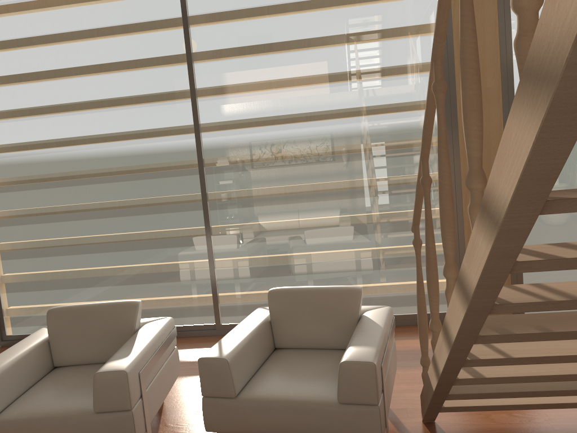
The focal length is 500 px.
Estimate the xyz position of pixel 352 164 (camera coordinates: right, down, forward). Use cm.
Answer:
(55, -45, 428)

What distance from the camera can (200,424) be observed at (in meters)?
2.97

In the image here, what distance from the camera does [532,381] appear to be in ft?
6.91

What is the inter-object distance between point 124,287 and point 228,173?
1466 millimetres

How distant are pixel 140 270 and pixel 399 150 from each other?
2.57 metres

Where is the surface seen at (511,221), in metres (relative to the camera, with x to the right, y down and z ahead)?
(0.46, 0.01, 1.03)

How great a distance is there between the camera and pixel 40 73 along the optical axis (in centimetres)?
453

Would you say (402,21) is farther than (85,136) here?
No

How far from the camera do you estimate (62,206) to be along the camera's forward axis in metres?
4.64

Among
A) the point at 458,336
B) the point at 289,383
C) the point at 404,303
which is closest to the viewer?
the point at 458,336

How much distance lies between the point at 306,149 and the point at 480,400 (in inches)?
95.9

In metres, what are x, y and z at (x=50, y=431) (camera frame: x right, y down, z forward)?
(-1.16, 1.04, 2.43)

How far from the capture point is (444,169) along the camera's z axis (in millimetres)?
1731

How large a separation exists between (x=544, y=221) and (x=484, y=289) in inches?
130

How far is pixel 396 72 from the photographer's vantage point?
4.16m

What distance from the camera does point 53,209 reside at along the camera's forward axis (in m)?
4.66

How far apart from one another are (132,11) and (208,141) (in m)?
1.31

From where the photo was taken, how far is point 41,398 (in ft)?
8.51

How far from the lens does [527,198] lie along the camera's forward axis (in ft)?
3.15

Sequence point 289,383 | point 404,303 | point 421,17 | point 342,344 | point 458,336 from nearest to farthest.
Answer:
point 458,336 → point 289,383 → point 342,344 → point 421,17 → point 404,303

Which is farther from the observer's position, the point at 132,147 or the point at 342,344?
the point at 132,147

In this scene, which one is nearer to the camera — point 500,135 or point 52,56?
point 500,135

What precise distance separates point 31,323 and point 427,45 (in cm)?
441
